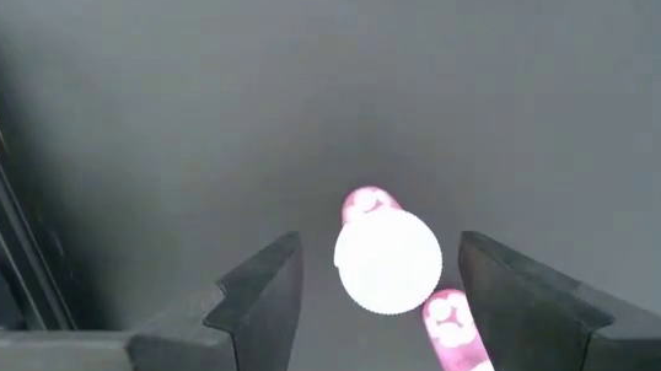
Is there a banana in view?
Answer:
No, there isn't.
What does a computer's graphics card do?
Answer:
It processes the images and video that are shown on the screen.
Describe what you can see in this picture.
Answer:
Two dark gripper jaws reach toward a round white object with a ridged edge, which partly covers something pink with white markings on a grey surface.
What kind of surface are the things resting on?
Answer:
A plain grey surface
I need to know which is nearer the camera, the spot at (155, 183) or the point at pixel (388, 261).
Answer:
the point at pixel (388, 261)
